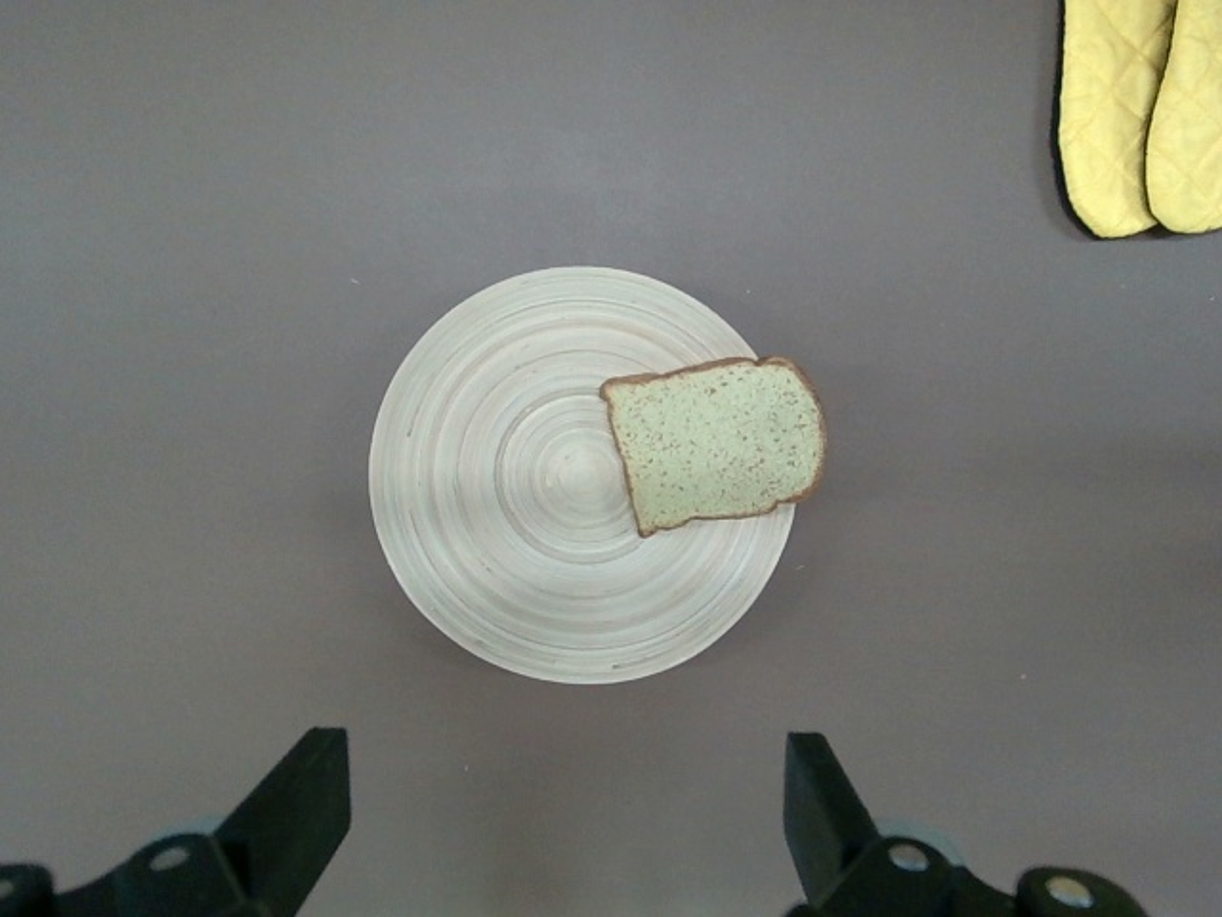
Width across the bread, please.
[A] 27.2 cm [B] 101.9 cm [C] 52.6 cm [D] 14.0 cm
[D]
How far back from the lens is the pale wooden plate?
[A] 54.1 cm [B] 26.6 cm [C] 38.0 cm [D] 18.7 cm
[A]
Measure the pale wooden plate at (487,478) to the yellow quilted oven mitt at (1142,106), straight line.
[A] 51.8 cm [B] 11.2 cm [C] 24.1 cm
[A]
